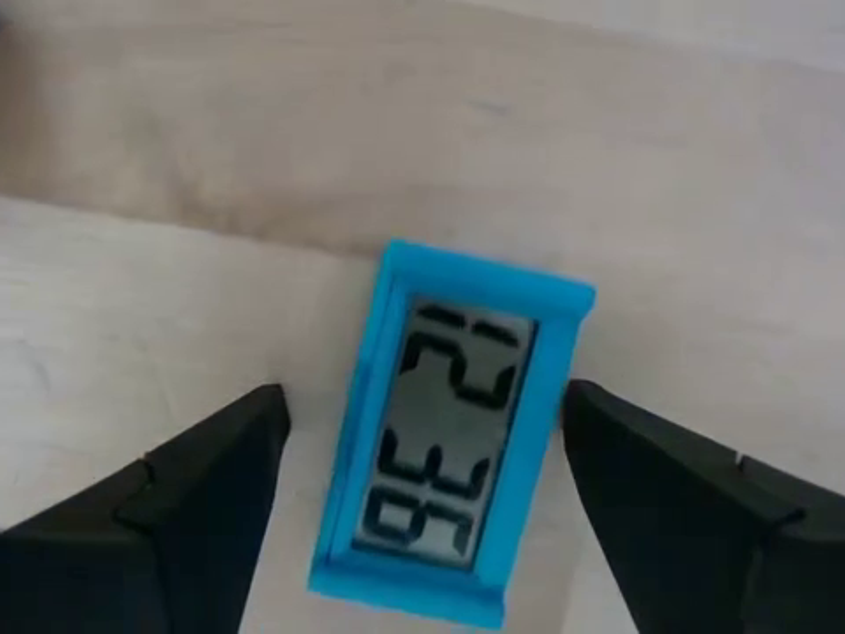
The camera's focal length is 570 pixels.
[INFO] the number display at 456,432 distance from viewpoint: 9.5 centimetres
